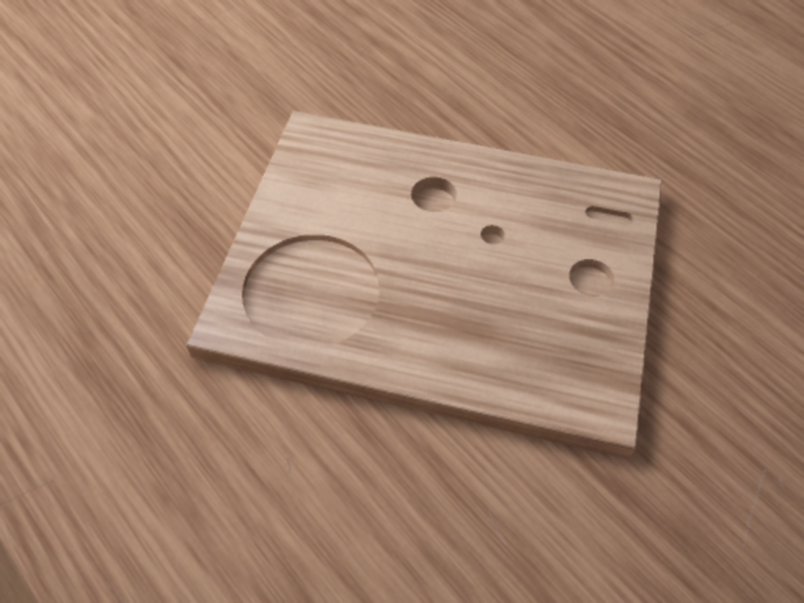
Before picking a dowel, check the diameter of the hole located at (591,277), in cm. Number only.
1.8

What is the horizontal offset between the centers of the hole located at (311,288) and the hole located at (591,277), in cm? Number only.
11.2

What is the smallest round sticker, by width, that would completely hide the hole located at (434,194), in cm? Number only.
2.0

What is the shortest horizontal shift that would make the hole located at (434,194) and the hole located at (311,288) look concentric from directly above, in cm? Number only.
7.0

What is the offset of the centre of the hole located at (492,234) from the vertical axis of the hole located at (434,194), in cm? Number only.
3.2

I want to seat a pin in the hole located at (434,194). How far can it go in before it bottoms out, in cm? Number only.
0.8

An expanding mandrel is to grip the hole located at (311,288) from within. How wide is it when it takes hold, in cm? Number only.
5.4

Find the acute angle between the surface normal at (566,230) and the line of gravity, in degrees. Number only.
0

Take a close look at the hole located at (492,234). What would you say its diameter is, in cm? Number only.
1.0

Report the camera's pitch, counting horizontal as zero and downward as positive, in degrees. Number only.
57

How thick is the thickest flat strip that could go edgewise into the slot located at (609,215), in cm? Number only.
0.7

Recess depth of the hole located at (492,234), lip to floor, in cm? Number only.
0.6

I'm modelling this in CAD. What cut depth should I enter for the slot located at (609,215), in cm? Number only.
0.3

